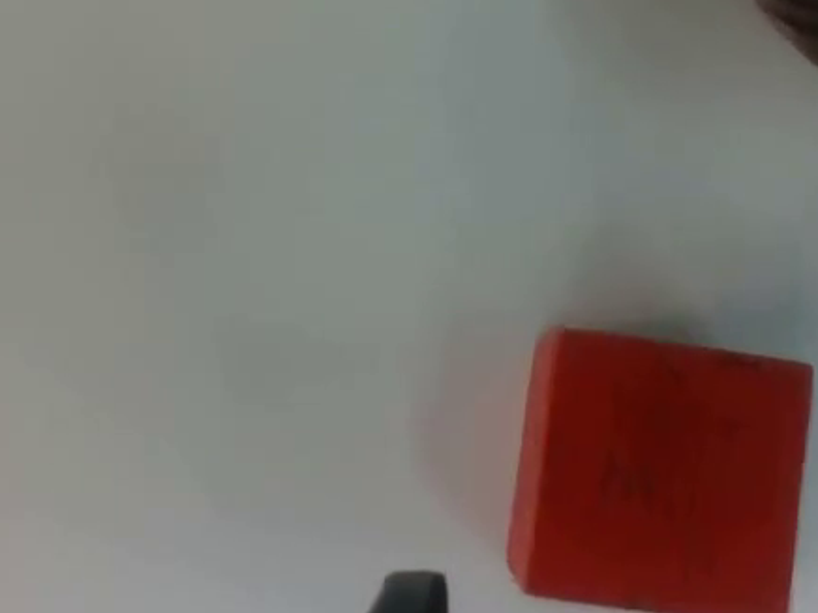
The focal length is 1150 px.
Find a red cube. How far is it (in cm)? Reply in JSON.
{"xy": [663, 475], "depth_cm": 20.9}
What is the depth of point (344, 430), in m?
0.255
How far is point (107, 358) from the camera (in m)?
0.254
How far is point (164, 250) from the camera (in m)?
0.257
